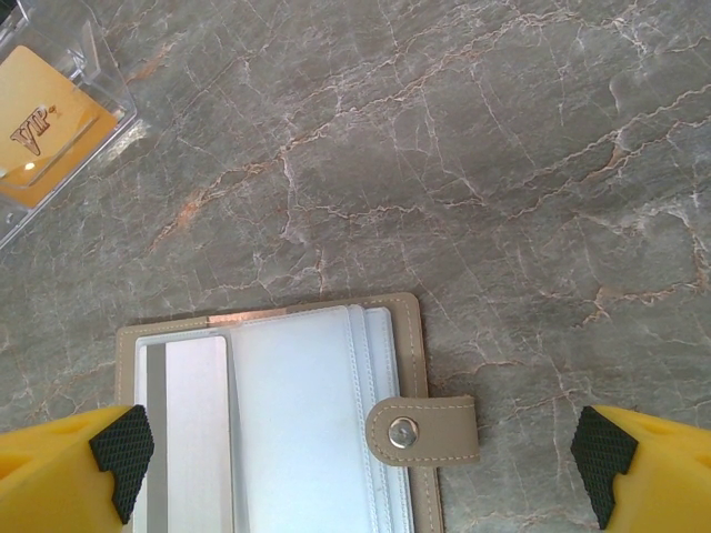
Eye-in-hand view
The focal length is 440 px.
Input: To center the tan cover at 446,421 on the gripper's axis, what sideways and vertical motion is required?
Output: 28 millimeters right; 39 millimeters down
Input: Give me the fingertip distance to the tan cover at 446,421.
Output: around 62 millimeters
